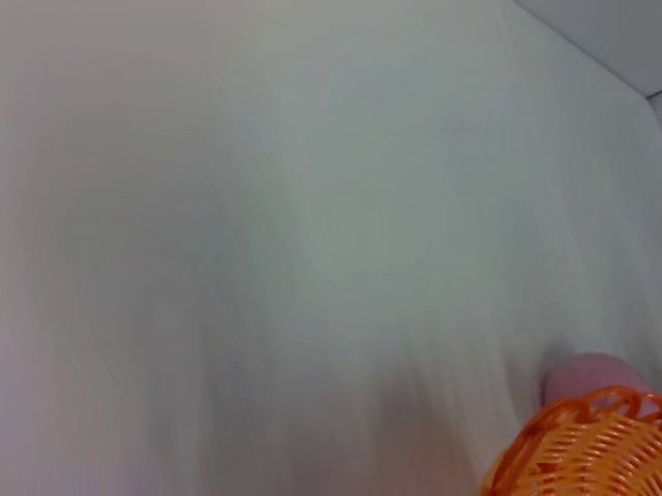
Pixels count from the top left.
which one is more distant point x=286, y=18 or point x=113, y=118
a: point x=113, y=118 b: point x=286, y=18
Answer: b: point x=286, y=18
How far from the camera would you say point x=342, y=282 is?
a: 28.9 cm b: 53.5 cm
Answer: a: 28.9 cm
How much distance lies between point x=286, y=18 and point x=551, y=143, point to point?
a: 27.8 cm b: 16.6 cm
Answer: a: 27.8 cm
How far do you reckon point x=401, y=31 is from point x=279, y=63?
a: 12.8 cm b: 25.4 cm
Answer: a: 12.8 cm
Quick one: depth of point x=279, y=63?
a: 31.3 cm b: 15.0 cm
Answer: a: 31.3 cm
